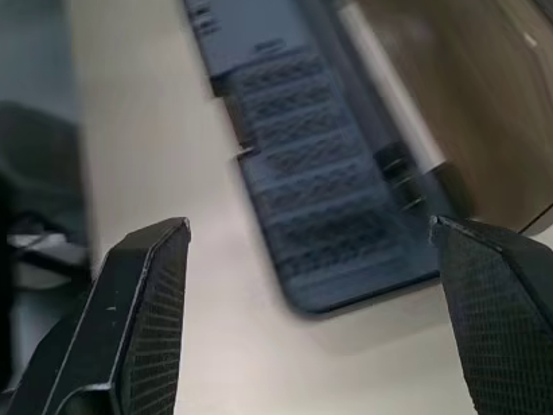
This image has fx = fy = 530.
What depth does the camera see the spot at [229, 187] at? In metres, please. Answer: 0.248 metres
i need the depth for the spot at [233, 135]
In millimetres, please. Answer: 261 millimetres
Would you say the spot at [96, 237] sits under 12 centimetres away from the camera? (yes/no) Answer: no
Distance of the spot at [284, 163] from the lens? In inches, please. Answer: 9.5 inches
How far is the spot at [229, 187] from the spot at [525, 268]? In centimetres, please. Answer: 18.4 centimetres
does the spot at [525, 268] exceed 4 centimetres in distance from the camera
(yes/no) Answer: yes
